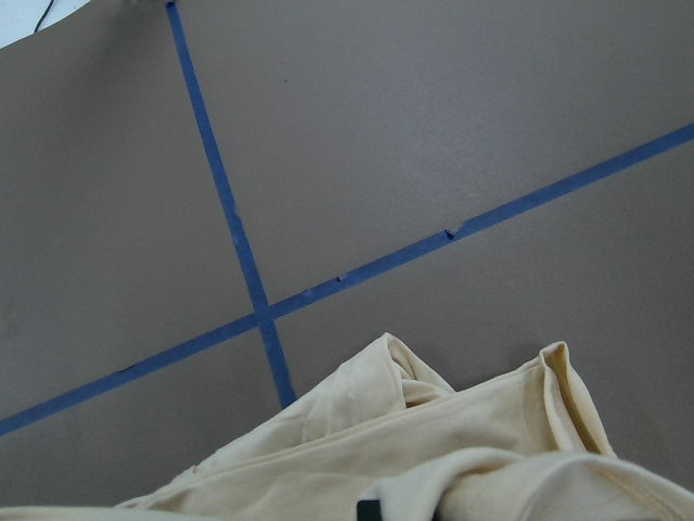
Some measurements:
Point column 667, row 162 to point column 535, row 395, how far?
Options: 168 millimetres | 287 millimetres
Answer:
168 millimetres
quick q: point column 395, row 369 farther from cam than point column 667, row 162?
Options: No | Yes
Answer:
No
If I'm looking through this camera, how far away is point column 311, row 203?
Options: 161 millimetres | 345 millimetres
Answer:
345 millimetres
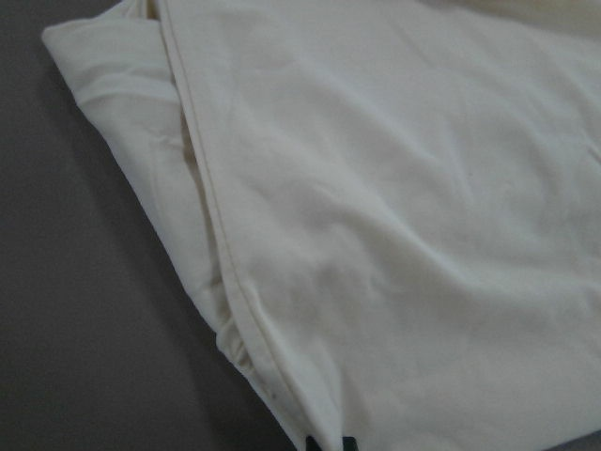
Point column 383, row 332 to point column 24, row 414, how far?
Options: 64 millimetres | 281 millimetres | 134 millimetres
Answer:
134 millimetres
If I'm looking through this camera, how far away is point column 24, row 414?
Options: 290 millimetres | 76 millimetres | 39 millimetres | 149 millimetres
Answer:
149 millimetres
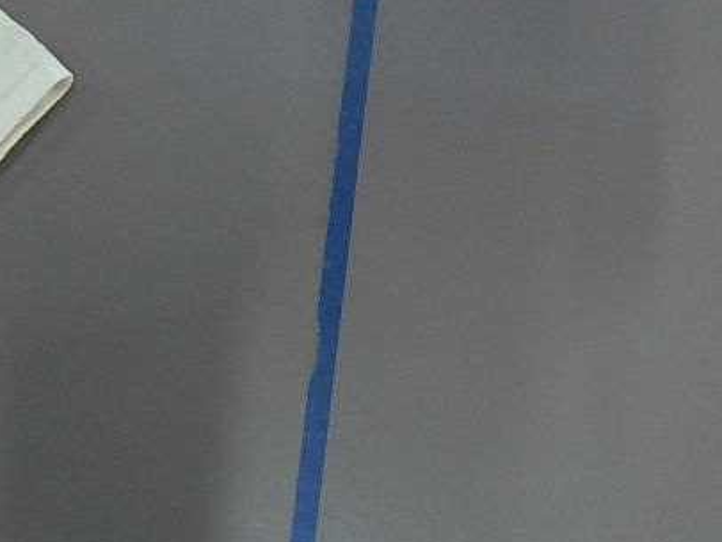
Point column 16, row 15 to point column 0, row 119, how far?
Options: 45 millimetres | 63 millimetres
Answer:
45 millimetres
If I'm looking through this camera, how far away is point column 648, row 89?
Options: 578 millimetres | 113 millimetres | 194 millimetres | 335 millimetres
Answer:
335 millimetres
